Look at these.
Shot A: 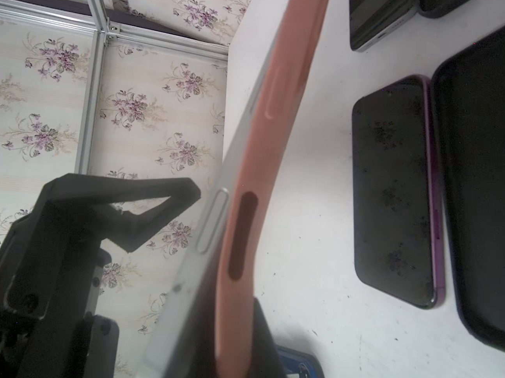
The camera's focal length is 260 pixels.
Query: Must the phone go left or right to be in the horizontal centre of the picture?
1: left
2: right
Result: 1: left
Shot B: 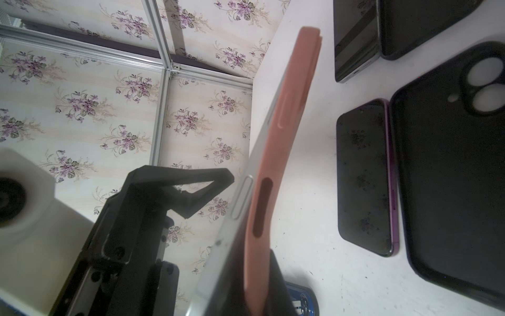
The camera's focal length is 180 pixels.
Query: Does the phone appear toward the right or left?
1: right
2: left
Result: 1: right
